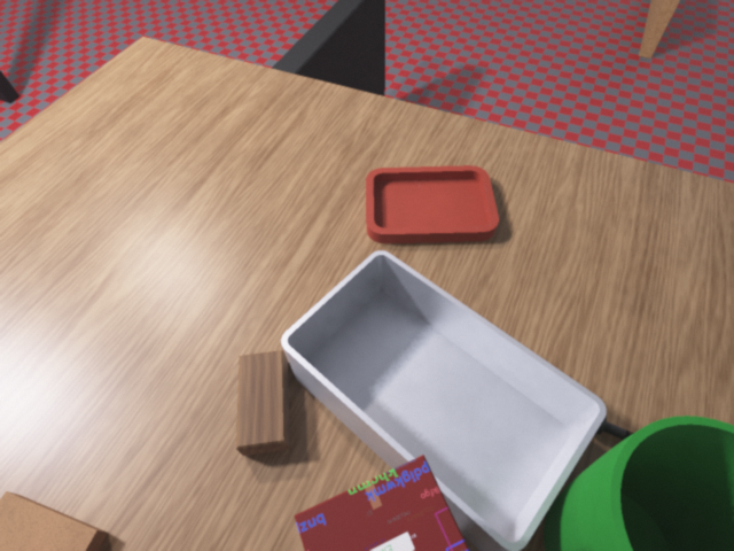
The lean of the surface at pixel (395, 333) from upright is 90 deg.
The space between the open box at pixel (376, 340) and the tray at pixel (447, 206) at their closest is 5.4 cm.
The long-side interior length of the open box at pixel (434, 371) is 19.0 cm.
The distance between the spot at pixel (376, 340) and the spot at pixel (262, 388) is 10.1 cm.
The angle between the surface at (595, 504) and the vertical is 1 deg.
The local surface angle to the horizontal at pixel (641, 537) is 0 deg.
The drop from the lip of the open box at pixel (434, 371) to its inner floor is 5.5 cm.
